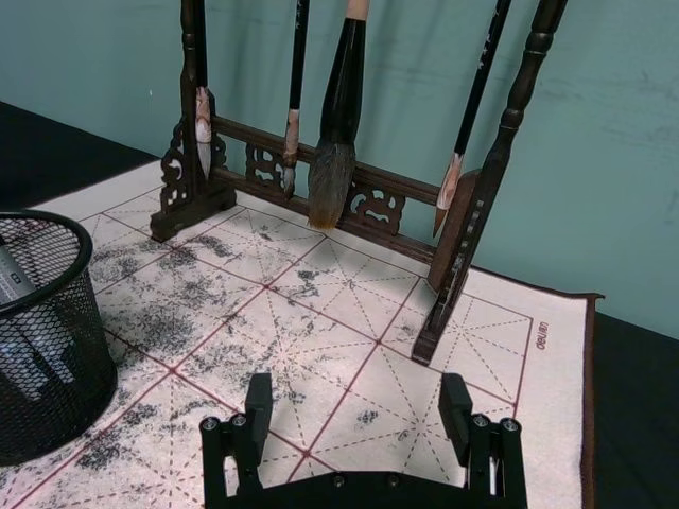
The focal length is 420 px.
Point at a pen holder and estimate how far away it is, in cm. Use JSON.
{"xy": [48, 351], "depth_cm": 18.8}
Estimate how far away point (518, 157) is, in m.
0.350
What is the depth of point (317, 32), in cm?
38.1
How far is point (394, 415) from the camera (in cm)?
25.7
